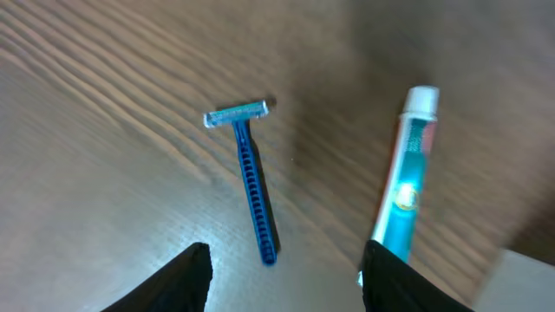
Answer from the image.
how far do I still have to push forward to be even with the blue razor at column 236, row 115
Measure in mm. No need to be exact.
~120 mm

gripper axis vs the blue razor at column 236, row 115: inside 20 mm?
nope

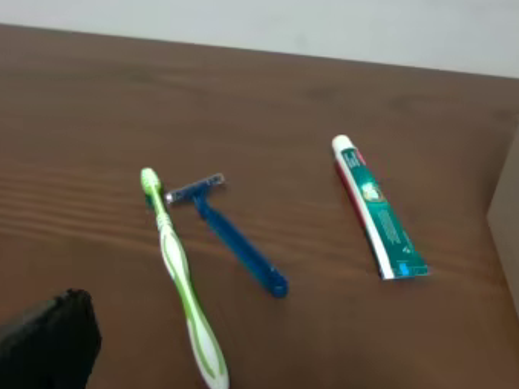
how far do I still have to push forward to be even with the blue razor
Measure in mm. No need to be exact.
~243 mm

